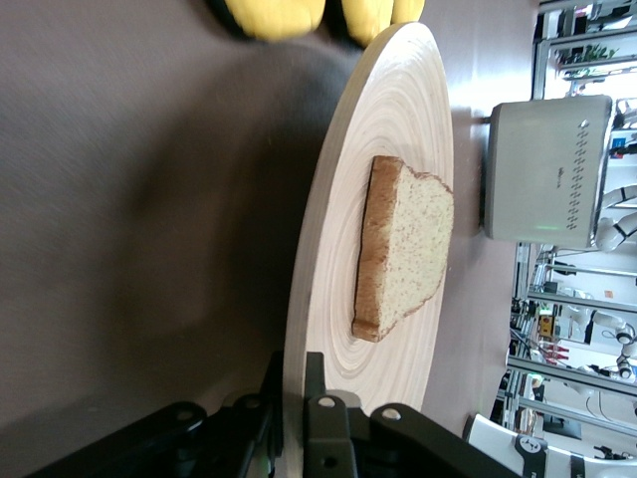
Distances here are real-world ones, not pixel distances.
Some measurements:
**Question:** If I drew a straight line from pixel (113,269) to pixel (516,209), how long would it be?
**Answer:** 678 millimetres

**Question:** I'd like to know which is nearer the camera: pixel (363,286) or pixel (79,111).
**Answer:** pixel (79,111)

**Question:** In this picture, how far from the camera is pixel (113,269)?
**Answer:** 137 millimetres

**Question:** Can you see whether pixel (516,209) or pixel (516,36) is farther from the camera?
**Answer:** pixel (516,36)

**Question:** Quick one: depth of pixel (12,332)?
**Answer:** 113 millimetres

**Question:** What's the as-the-crow-flies distance from pixel (16,234) to pixel (12,332)?
**Answer:** 29 millimetres

**Question:** distance camera pixel (16,234)
**Answer:** 111 millimetres

